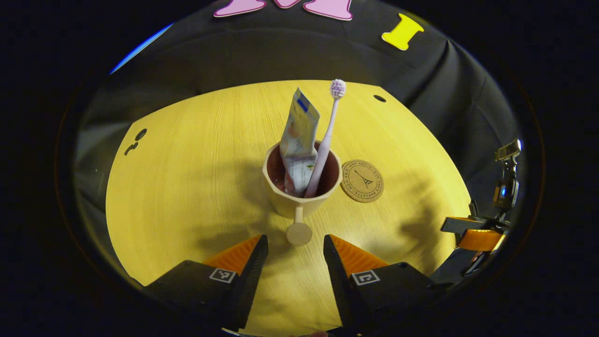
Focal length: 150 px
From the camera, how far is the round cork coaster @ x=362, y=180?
10.5 in
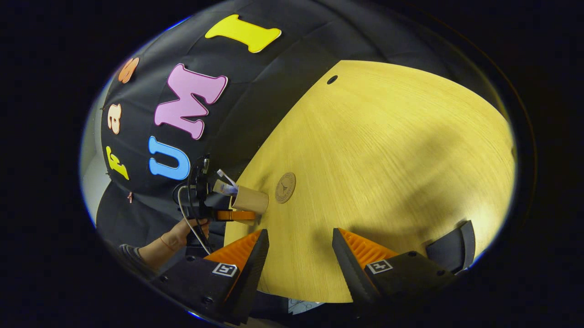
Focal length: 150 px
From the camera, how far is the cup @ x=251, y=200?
14.7 in
